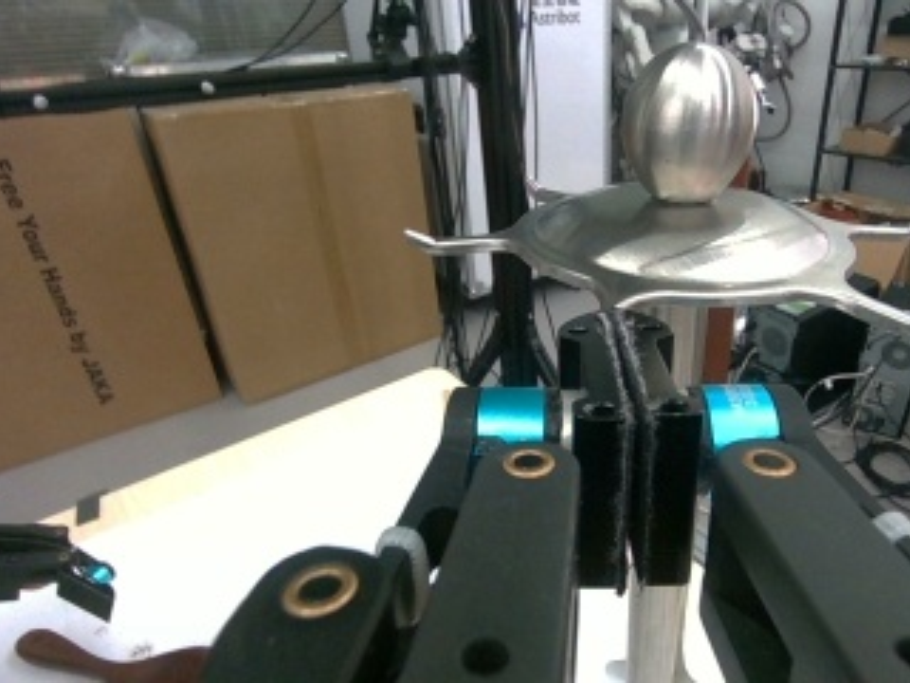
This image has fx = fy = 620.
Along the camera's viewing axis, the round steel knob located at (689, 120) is 13.8 centimetres out.
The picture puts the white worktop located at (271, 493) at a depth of 65.7 centimetres.
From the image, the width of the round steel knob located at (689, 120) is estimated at 3.1 centimetres.
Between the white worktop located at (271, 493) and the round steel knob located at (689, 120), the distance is 64.8 centimetres.
